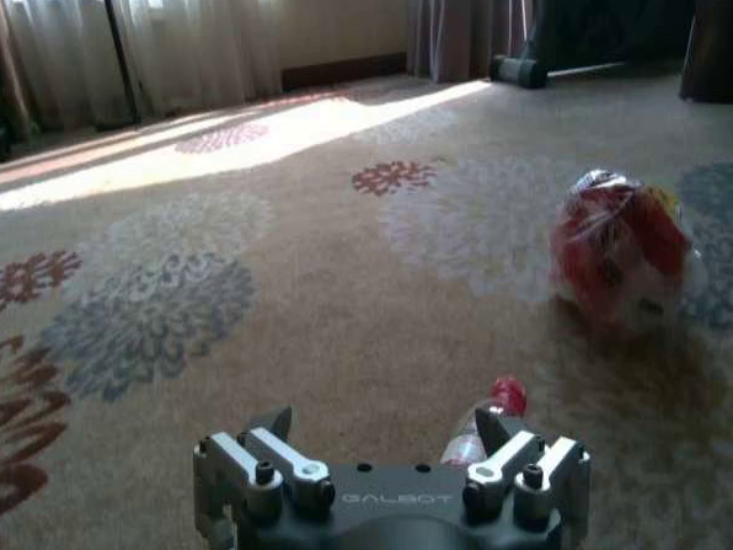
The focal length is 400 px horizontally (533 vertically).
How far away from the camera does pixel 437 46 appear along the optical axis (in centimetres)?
195.7

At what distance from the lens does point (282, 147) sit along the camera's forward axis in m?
1.33

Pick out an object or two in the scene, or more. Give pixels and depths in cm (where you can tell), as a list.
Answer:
- red-white wad (618, 263): 44.2 cm
- bottle (467, 443)

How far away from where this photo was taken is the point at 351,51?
2.33 m

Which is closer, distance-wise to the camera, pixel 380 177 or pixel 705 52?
pixel 380 177

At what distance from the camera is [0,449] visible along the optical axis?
1.405 feet

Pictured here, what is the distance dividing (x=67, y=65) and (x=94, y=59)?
14.1 cm

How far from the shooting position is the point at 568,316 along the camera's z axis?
0.50 metres

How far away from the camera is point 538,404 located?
0.40 meters

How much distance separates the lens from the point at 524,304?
1.730ft

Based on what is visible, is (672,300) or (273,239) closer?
(672,300)

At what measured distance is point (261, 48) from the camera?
2179 millimetres

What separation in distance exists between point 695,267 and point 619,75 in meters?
1.48

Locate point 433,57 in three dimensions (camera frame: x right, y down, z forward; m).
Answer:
(0.335, -0.820, 2.024)

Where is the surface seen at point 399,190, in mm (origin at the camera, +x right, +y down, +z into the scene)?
(72, -143, 903)

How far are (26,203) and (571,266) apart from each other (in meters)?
1.40

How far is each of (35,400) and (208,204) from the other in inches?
21.28

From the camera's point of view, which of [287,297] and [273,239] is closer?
[287,297]
